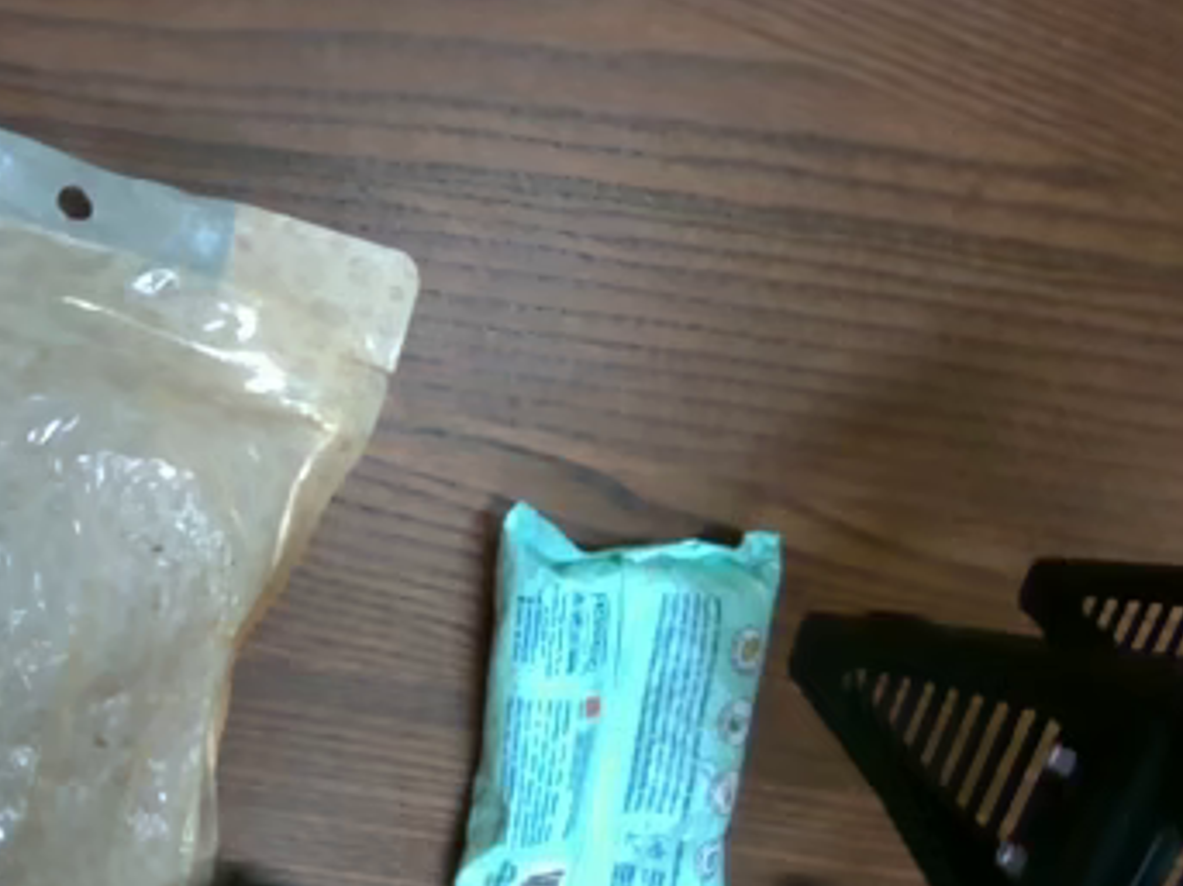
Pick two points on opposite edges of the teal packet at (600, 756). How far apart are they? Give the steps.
True size: about 6.9 cm
Edges: (485, 741), (738, 775)
Size in pixels = sqrt((738 - 485)^2 + (775 - 741)^2) = 255 px
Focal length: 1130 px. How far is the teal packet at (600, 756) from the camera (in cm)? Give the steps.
Depth = focal length * true size / size in pixels = 1130 * 6.9 / 255 = 30.6 cm
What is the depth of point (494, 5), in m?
0.288
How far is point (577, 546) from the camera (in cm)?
30.7
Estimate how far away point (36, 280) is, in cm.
24.0
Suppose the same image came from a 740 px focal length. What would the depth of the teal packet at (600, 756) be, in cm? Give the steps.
Depth = focal length * true size / size in pixels = 740 * 6.9 / 255 = 20.0 cm
